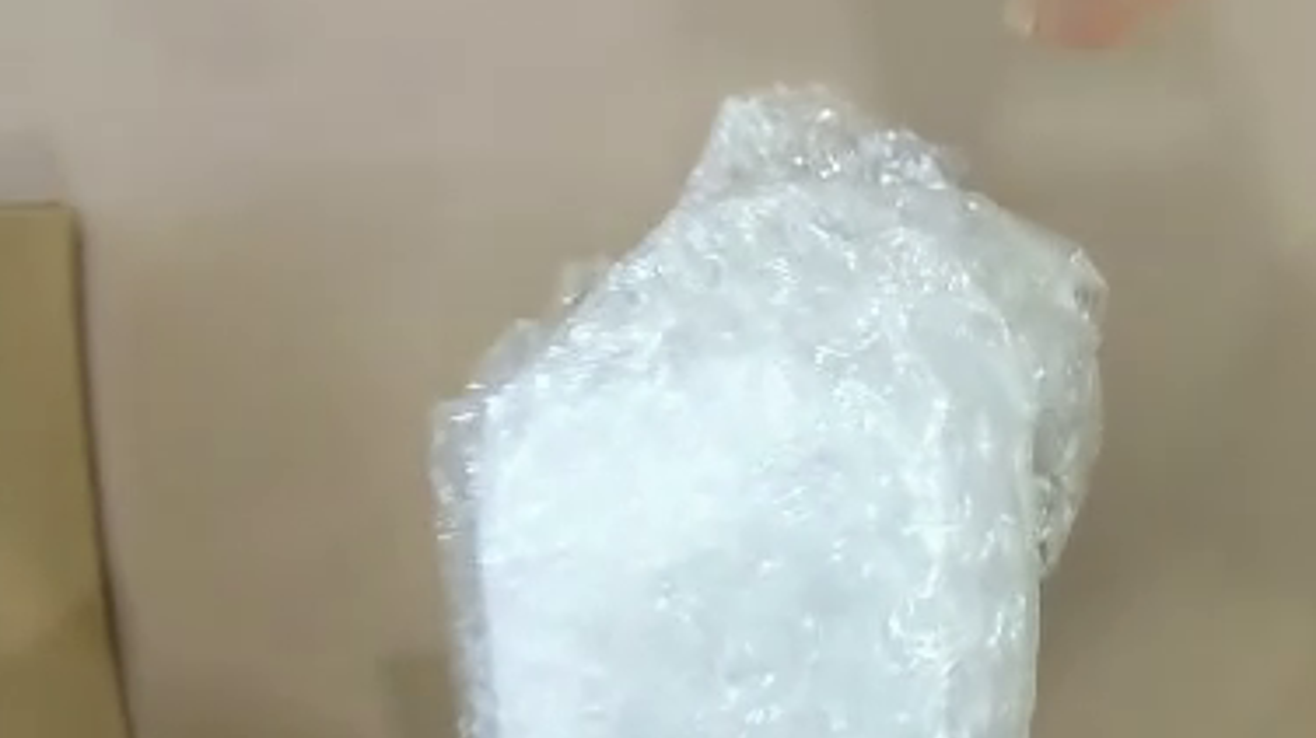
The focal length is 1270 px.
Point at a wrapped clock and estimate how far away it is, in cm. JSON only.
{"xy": [768, 596], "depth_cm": 11.4}
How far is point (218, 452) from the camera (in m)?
0.201
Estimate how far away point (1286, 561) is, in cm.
18.9
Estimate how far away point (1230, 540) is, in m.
0.189
